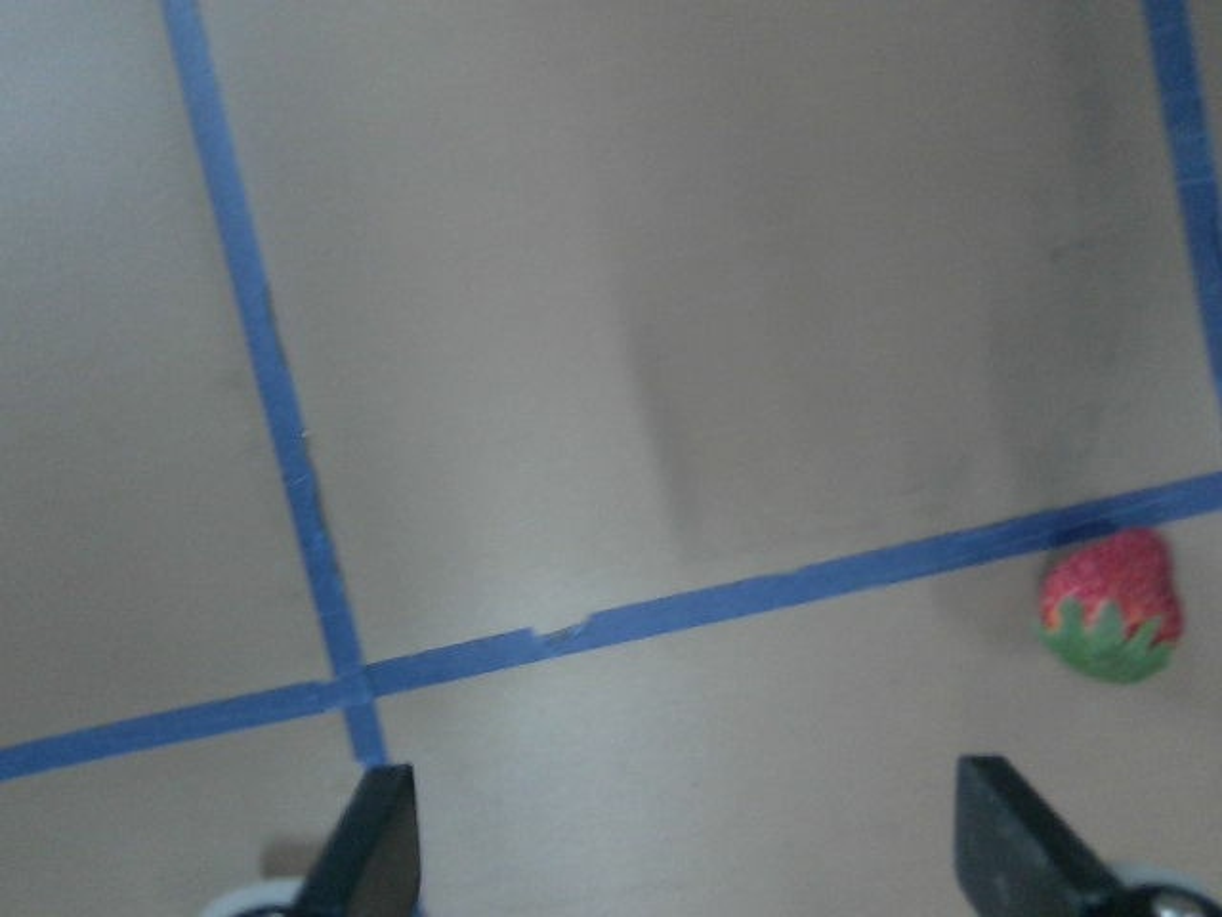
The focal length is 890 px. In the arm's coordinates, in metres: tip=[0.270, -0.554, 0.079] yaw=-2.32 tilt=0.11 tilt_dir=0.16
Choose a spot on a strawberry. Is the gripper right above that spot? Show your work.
Strawberry: at (1110, 606)
Going straight down, the gripper lands at: (688, 662)
Offset right in the image ~ 0.099 m
Offset up in the image ~ 0.020 m
Image right, in the arm's axes = (cos(yaw), sin(yaw)) = (cos(-2.32), sin(-2.32)) = (-0.681, -0.732)
Image up, in the arm's axes = (-sin(yaw), cos(yaw)) = (0.732, -0.681)
Move = offset right * image right + offset up * image up = 0.099 * (-0.681, -0.732) + 0.020 * (0.732, -0.681) = (-0.053, -0.086) m
New position = tip + move = (0.270, -0.554) + (-0.053, -0.086) = (0.217, -0.640) m
Length of the move = sqrt((-0.053)**2 + (-0.086)**2) = 0.101 m
Lined up (within 0.02 m)? 0.101 >= 0.02, so no
